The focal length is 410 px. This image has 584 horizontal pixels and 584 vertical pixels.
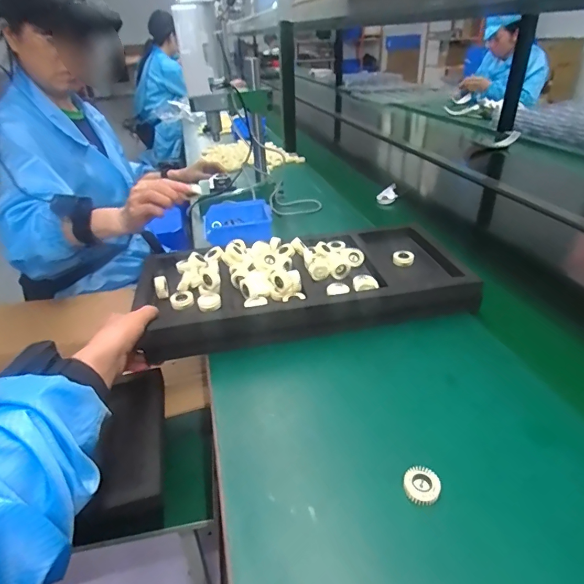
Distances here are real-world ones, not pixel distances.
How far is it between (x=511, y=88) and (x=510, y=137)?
8.54 inches

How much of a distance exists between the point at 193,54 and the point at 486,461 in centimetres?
84.0

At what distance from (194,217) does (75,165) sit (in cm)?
31.5

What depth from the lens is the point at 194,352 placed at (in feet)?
1.77

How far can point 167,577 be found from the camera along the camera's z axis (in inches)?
34.43

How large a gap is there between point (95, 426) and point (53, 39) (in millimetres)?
930

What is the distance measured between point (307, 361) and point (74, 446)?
0.886 ft

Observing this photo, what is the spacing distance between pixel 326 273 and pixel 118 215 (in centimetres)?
39.5

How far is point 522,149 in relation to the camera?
151.2 centimetres

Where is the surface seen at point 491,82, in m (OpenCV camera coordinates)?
(1.076, -1.127, 2.183)

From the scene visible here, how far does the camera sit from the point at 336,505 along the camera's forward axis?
1.215 ft

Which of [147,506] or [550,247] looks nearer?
[147,506]

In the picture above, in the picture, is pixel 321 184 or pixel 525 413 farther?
pixel 321 184

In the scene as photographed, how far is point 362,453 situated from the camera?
41.1 cm

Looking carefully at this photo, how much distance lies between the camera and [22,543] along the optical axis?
26.3 cm

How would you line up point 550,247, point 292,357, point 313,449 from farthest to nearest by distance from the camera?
point 550,247 > point 292,357 > point 313,449

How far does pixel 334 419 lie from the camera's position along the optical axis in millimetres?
447

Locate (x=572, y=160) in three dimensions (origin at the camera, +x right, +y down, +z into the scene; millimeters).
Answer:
(974, -456, 1407)

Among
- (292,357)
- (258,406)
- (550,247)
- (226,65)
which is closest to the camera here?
(258,406)

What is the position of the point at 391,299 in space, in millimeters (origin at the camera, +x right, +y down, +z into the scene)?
(134, 10, 546)

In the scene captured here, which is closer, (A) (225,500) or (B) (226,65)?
(A) (225,500)

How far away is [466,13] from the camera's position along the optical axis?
1404 mm

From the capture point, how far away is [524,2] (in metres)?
1.34
